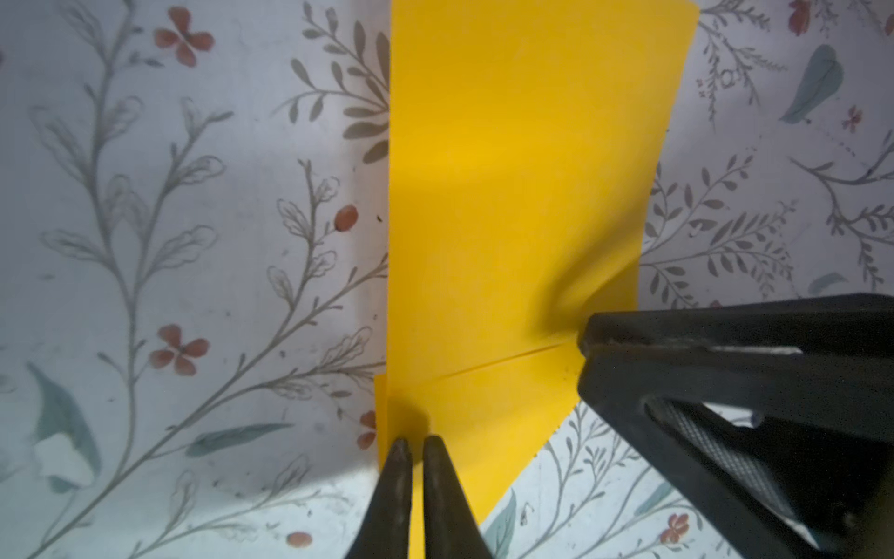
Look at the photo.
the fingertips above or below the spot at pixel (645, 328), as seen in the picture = below
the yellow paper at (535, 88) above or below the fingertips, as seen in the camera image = above
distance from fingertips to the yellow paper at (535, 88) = 10.9 cm
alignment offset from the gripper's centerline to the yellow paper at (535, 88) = 3.6 cm right / 9.3 cm up
